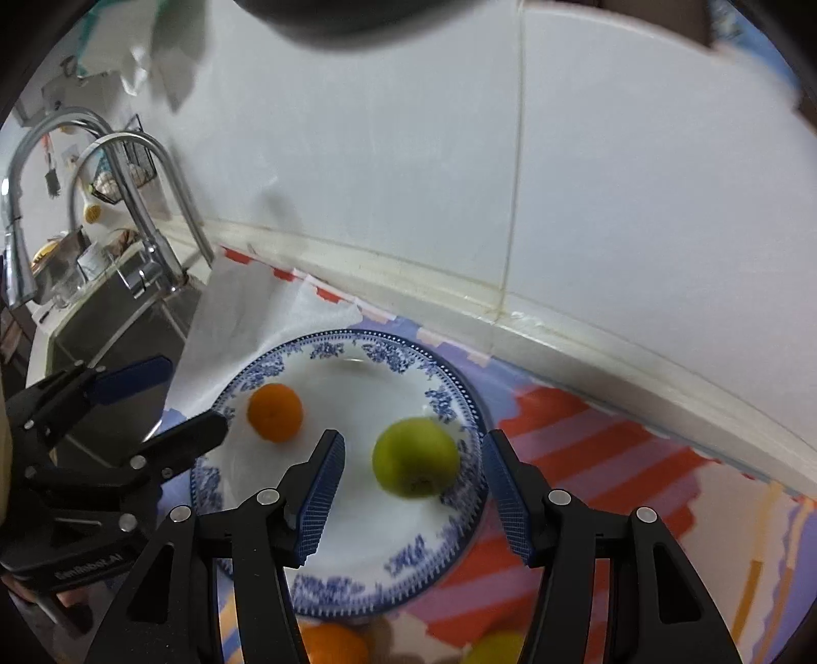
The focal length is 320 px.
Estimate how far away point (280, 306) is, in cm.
28.1
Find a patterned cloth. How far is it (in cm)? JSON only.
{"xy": [587, 450], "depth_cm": 18.9}
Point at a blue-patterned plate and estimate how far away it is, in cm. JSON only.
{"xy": [358, 588], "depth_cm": 14.0}
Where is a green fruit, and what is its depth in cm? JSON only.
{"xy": [415, 457], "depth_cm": 15.7}
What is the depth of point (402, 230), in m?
0.22
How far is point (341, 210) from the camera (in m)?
0.24
